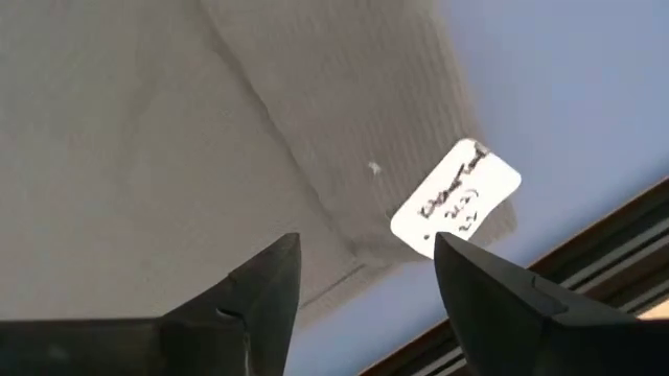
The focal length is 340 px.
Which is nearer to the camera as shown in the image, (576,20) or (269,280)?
(269,280)

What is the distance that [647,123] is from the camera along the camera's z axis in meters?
0.170

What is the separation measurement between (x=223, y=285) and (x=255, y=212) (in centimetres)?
9.0

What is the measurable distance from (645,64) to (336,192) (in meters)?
0.153

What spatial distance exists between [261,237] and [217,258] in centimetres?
2.5

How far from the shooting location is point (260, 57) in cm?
12.8

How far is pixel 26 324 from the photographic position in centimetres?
3.5

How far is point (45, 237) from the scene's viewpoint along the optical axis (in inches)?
5.83

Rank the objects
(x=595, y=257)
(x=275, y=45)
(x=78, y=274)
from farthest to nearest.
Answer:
(x=595, y=257)
(x=78, y=274)
(x=275, y=45)

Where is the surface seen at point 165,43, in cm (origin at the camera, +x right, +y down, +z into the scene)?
(-6.0, -5.3, 12.1)

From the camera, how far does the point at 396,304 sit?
0.199m

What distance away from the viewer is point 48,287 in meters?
0.160

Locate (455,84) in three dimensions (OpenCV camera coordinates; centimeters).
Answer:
(5.2, -4.5, 14.4)

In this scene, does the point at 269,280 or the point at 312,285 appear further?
the point at 312,285

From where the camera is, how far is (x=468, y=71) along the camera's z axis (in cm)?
14.3

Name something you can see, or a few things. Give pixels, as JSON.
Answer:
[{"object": "tag", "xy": [456, 195]}]

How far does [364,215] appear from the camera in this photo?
0.167 metres

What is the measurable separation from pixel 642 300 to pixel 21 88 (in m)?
0.332
